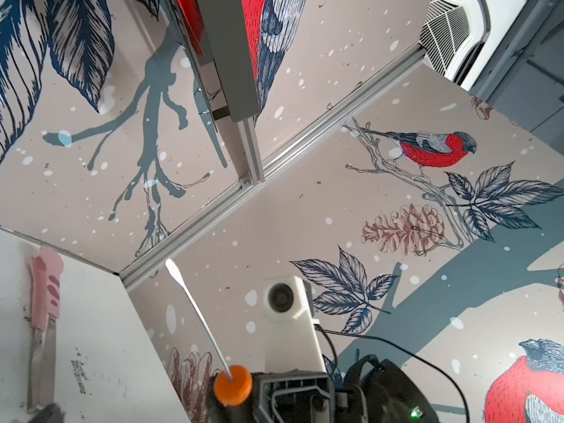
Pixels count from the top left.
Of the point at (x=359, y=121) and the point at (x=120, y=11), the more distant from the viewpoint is the point at (x=359, y=121).
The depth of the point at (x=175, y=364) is 71 cm.
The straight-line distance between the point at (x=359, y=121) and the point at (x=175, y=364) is 73 cm.
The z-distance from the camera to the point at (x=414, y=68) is 94 cm.
